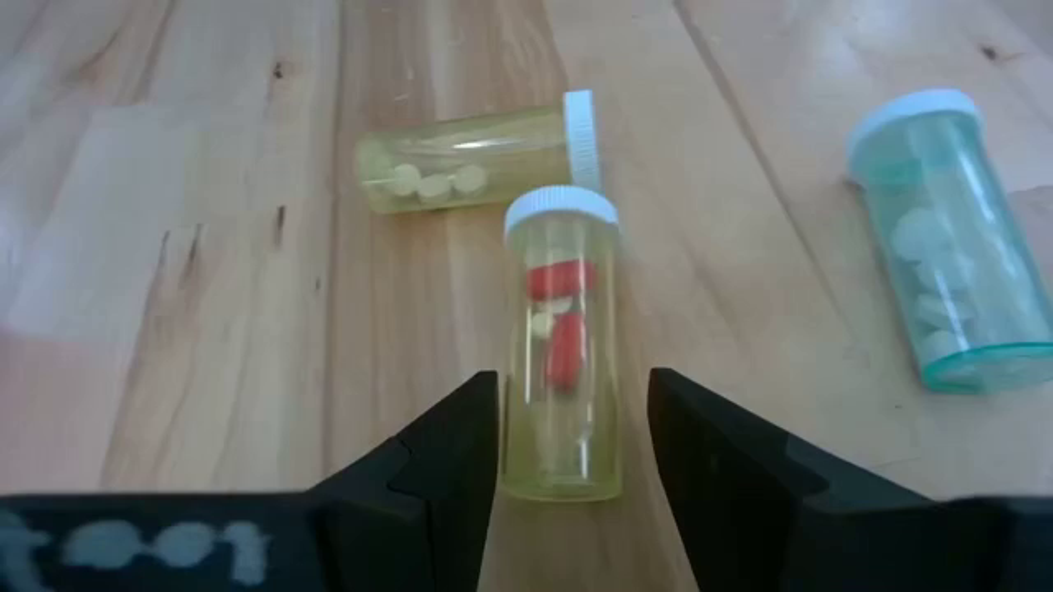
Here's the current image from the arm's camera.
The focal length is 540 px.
grip width for the yellowish bottle seen at 561,449: 1 inch.
range the pale teal bottle seen at 963,277 to the yellowish bottle seen at 561,449: 3 inches.
camera range to the yellowish bottle seen at 561,449: 4 inches.
